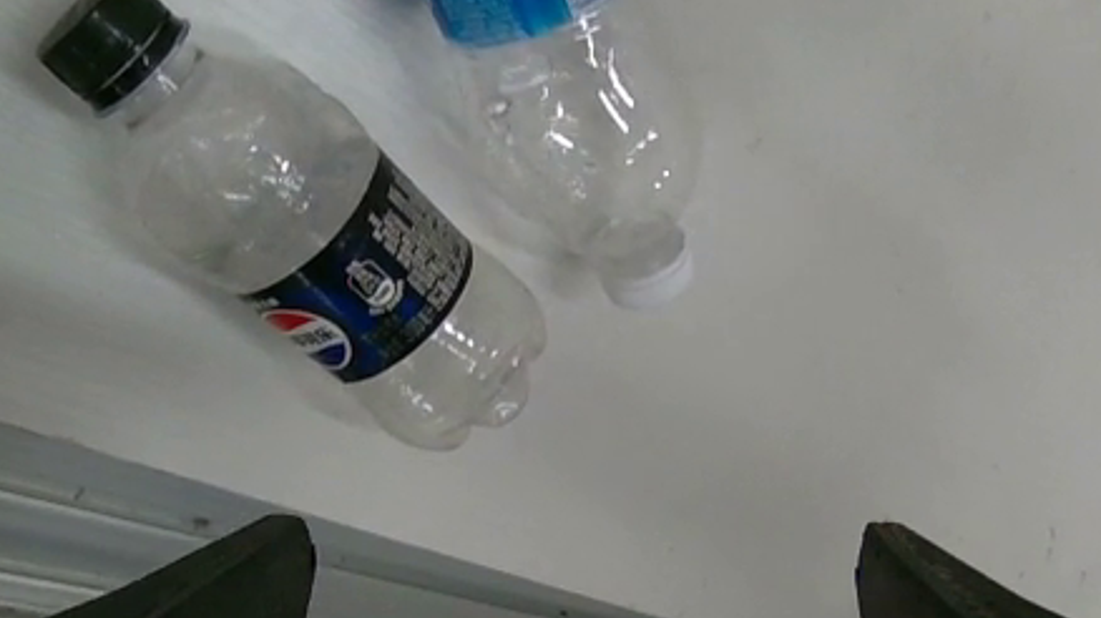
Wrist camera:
> Once the picture is given a quarter turn to the left, is the black cap at (109, 38) positioned lower or higher than the dark-labelled bottle at (295, 219)?
lower
> If the black cap at (109, 38) tows the dark-labelled bottle at (295, 219) behind it, which way is the pair heading in the image, right or left?
left
